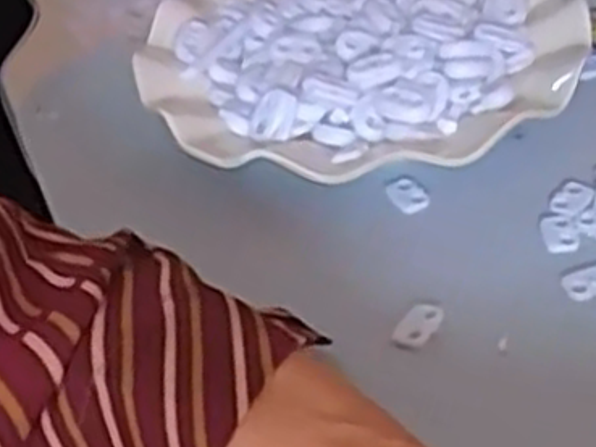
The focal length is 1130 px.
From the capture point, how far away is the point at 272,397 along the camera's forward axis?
0.862 feet

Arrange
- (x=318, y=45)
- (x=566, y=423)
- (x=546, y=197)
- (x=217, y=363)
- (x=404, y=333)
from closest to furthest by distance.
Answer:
(x=217, y=363)
(x=566, y=423)
(x=404, y=333)
(x=546, y=197)
(x=318, y=45)

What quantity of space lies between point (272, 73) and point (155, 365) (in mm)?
205

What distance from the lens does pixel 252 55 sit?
1.559 feet

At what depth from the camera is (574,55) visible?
1.462 feet

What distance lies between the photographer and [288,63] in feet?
1.516

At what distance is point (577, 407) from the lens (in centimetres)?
32.5

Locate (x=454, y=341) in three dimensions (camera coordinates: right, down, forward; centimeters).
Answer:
(5.0, 3.8, 35.7)

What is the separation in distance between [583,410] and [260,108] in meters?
0.178

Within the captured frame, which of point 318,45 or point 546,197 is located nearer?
point 546,197

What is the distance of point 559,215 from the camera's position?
1.300 ft

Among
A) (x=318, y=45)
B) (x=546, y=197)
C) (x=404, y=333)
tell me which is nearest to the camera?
(x=404, y=333)

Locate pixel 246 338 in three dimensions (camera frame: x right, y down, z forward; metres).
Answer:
(-0.013, 0.029, 0.285)

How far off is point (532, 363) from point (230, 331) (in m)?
0.109

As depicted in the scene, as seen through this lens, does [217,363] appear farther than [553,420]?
No

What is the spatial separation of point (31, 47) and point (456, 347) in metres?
0.490

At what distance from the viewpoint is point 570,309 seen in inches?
14.26

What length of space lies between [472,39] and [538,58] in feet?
0.093

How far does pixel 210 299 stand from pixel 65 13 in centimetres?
51.6

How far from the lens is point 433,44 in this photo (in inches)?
17.75

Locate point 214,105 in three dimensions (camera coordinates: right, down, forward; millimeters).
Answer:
(-33, -47, 455)

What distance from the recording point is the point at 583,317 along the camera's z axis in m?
0.357
